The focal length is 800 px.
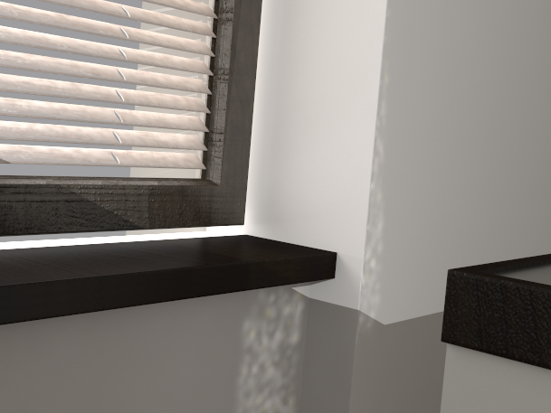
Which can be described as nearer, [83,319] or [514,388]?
[514,388]

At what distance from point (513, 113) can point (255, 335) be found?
2.71ft

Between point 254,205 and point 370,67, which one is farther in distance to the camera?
point 254,205

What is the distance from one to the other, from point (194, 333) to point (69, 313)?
294mm

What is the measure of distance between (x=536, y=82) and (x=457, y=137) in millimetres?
385

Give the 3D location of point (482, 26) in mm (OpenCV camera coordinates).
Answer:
(428, -372, 1639)

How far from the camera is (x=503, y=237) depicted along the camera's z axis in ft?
6.02

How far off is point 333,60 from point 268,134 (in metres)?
0.20

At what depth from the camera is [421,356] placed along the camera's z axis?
1.61 metres

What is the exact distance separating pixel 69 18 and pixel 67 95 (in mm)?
123

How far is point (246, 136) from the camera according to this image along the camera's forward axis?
1.54 m

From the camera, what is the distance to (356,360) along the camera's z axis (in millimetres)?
1434

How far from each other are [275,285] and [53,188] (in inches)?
15.1

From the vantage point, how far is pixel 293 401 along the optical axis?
1494 mm

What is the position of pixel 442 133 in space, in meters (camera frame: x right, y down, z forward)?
(0.33, -0.14, 1.57)

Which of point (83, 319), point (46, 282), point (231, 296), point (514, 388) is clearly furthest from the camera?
point (231, 296)

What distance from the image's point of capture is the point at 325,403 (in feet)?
4.83

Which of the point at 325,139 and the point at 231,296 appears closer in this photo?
the point at 231,296

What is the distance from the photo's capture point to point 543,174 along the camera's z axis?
6.44 feet

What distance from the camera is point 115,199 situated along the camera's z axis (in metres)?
1.32

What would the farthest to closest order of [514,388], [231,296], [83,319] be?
[231,296], [83,319], [514,388]

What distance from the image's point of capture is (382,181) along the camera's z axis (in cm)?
143

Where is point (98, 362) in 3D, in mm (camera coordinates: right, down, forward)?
(-249, 220, 1141)
